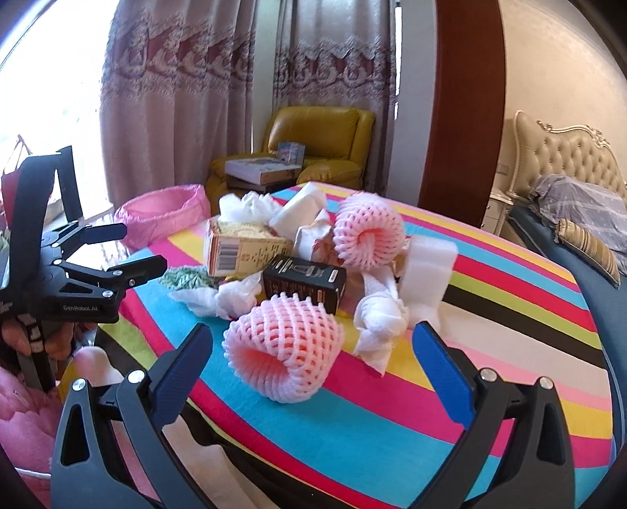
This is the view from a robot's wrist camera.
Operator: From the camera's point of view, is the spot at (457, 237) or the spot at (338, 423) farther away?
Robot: the spot at (457, 237)
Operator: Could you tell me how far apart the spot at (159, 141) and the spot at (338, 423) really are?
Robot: 144.0 centimeters
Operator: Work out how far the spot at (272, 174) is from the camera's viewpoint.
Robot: 121.3 centimeters
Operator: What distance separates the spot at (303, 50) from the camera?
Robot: 148.4 centimeters
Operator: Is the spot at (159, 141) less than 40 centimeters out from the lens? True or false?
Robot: false
